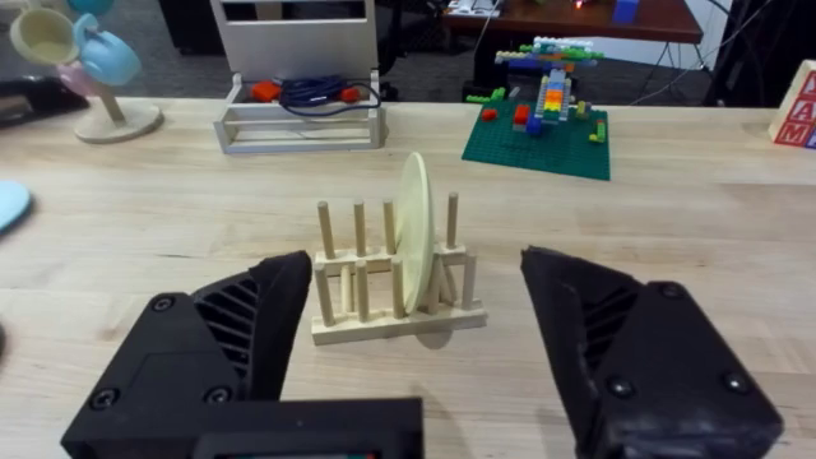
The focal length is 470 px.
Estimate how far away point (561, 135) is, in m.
0.56
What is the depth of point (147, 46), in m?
3.23
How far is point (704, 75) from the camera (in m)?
2.52
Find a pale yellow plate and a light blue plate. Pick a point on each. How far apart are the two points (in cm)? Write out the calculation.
Pale yellow plate: at (415, 203), depth ~ 31.5 cm
Light blue plate: at (15, 198), depth ~ 47.0 cm
Difference in the image plane ~ 40.2 cm
Depth difference = 47.0 - 31.5 = 15.5 cm
Distance = sqrt(difference in the image plane**2 + depth difference**2) = sqrt(40.2**2 + 15.5**2) = 43.1 cm
